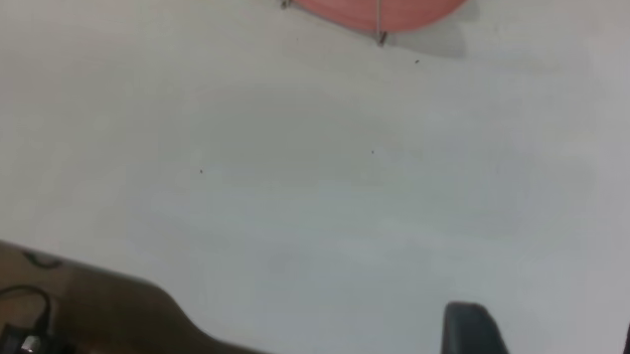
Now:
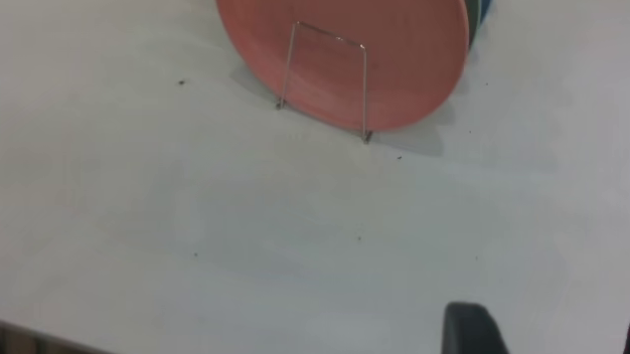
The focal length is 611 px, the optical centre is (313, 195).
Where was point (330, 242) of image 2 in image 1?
[341, 158]
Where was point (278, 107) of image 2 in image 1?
[283, 5]
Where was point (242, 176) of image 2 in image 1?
[246, 86]
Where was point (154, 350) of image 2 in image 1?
[162, 272]
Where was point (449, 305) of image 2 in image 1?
[466, 222]
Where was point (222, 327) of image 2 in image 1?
[231, 248]
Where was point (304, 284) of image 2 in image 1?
[314, 202]
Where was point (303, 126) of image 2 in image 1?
[311, 27]
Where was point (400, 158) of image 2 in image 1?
[417, 62]
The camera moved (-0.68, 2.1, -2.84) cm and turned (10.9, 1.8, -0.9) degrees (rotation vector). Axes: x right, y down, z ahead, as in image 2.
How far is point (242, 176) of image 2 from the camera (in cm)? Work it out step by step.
Match in image 1: (246, 86)
Lens distortion: small
Corrected for the turn = (246, 86) rotated by (-10.9, -1.8, 0.9) degrees = (228, 202)
Shift in y = 202 - 176 = 26 px
Pixels from centre = 202 - 195 = 7 px
Depth = (focal length · move down - pixels from centre · move ahead) / shift = (611 · 2.1 - 7 · (-2.84)) / 26 = (1283.1 - (-19.88)) / 26 = 1302.98 / 26 = 50.1 cm
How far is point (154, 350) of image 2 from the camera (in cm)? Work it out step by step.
Match in image 1: (162, 272)
Lens distortion: small
Corrected for the turn = (162, 272) rotated by (-10.9, -1.8, 0.9) degrees = (132, 393)
Shift in y = 393 - 350 = 43 px
Pixels from centre = 393 - 195 = 198 px
Depth = (focal length · move down - pixels from centre · move ahead) / shift = (611 · 2.1 - 198 · (-2.84)) / 43 = (1283.1 - (-562.32)) / 43 = 1845.42 / 43 = 42.9 cm
